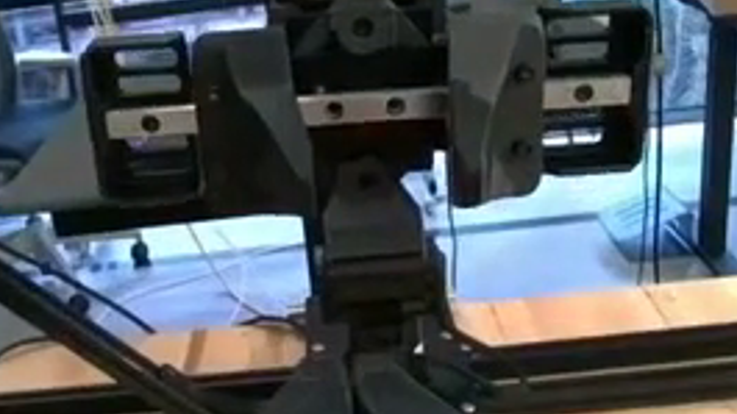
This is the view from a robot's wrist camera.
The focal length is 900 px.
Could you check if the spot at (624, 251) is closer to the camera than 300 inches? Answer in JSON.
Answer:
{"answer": true}
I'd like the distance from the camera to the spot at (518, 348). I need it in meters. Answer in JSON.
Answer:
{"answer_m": 0.734}
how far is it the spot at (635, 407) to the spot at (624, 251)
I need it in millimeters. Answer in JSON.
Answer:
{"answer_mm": 2198}
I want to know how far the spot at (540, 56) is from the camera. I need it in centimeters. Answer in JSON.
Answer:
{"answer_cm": 29.2}
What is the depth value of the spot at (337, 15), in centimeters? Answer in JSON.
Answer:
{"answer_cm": 30.1}
